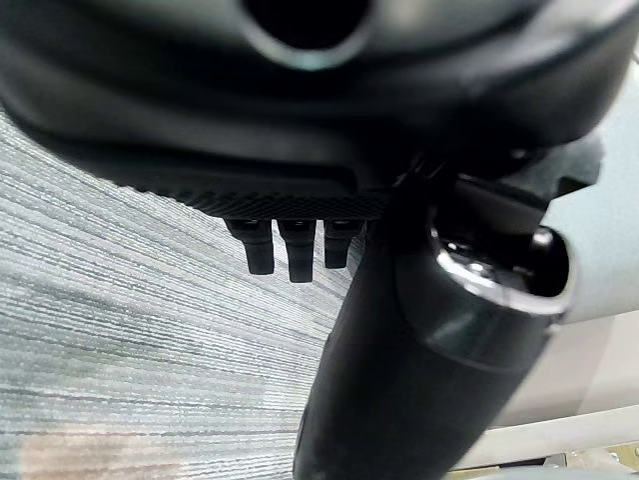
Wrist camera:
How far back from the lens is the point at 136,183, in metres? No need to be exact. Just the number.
0.06

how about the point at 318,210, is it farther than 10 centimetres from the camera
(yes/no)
No.

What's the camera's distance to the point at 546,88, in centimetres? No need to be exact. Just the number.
5

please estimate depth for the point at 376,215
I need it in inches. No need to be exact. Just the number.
3

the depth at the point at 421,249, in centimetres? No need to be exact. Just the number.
6

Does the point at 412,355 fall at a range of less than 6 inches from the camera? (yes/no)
Yes.

